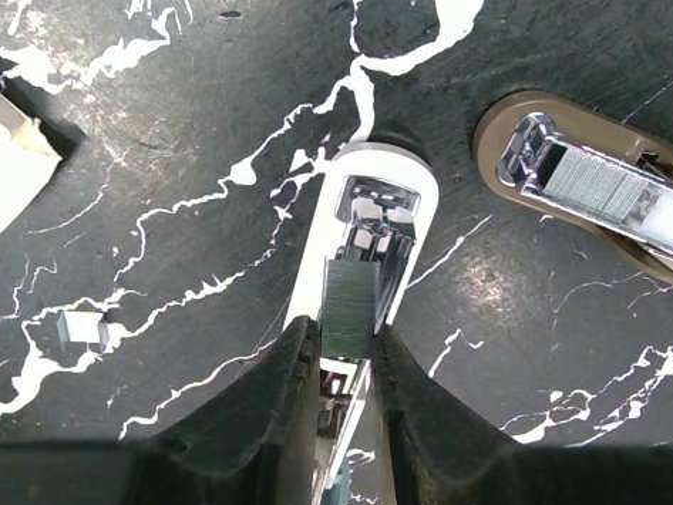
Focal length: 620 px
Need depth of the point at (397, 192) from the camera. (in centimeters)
15.7 cm
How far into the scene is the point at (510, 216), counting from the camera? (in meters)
0.168 m
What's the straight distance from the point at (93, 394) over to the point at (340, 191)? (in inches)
4.4 in
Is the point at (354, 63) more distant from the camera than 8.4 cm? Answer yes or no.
Yes
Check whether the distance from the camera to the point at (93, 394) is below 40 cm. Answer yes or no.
Yes
